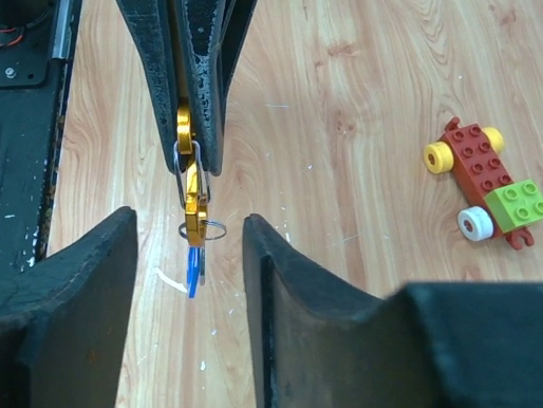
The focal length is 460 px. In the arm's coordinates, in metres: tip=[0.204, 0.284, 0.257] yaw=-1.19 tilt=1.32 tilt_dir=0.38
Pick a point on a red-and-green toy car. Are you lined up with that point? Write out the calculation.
Red-and-green toy car: pixel (487, 183)
Where the gripper would land if lowered vertically: (205, 317)
Gap right in the picture ~ 0.234 m
Gap up in the picture ~ 0.099 m
Picture right, in the arm's axes = (cos(yaw), sin(yaw)) = (cos(-1.19), sin(-1.19)) = (0.372, -0.928)
Picture up, in the arm's axes = (-sin(yaw), cos(yaw)) = (0.928, 0.372)
Move = gap right * picture right + gap up * picture up = 0.234 * (0.372, -0.928) + 0.099 * (0.928, 0.372) = (0.179, -0.180) m
Goal = tip + move = (0.204, 0.284) + (0.179, -0.180) = (0.383, 0.104) m
Length of the move = sqrt(0.179**2 + (-0.180)**2) = 0.254 m
Lined up (within 0.02 m)? 0.254 >= 0.02, so no
